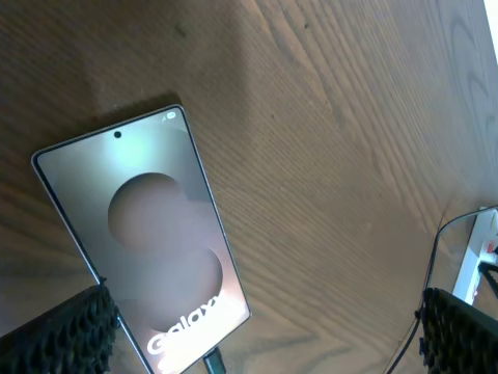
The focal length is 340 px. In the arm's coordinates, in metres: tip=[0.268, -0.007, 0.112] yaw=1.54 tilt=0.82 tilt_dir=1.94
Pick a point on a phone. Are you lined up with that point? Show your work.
Phone: at (122, 176)
Where the gripper would land, going straight down: (121, 224)
Error right in the image ≈ 0.002 m
Error up in the image ≈ 0.026 m
Image right, in the arm's axes = (cos(yaw), sin(yaw)) = (cos(1.54), sin(1.54)) = (0.031, 1.000)
Image up, in the arm's axes = (-sin(yaw), cos(yaw)) = (-1.000, 0.031)
Move = error right · image right + error up · image up = 0.002 · (0.031, 1.000) + 0.026 · (-1.000, 0.031) = (-0.026, 0.003) m
New position = tip + move = (0.268, -0.007) + (-0.026, 0.003) = (0.242, -0.004) m
Length of the move = √((-0.026)² + 0.003²) = 0.026 m
Lined up (within 0.02 m)? 0.026 ≥ 0.02, so no
